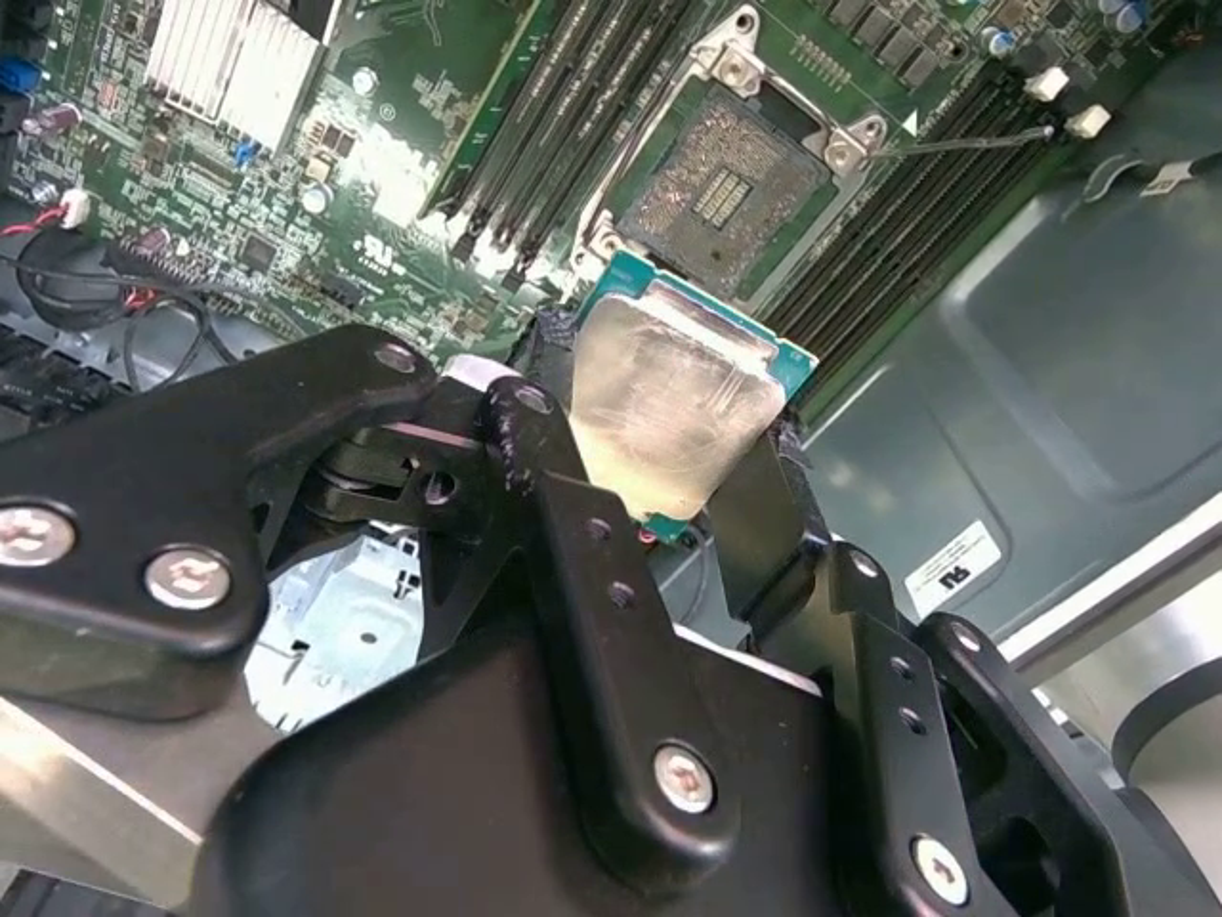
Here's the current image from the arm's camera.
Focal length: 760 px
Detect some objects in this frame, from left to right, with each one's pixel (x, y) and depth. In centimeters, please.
silver heat sink: [241, 65], 23.8 cm
green motherboard: [442, 172], 23.2 cm
black memory slot: [533, 186], 26.4 cm
black memory slot: [573, 35], 23.7 cm
silver metal bracket: [606, 241], 27.0 cm
black memory slot: [646, 54], 24.1 cm
metal CPU socket: [730, 180], 26.2 cm
silver metal bracket: [737, 71], 24.0 cm
silver metal bracket: [739, 31], 23.6 cm
silver metal bracket: [846, 149], 25.2 cm
black memory slot: [890, 199], 26.5 cm

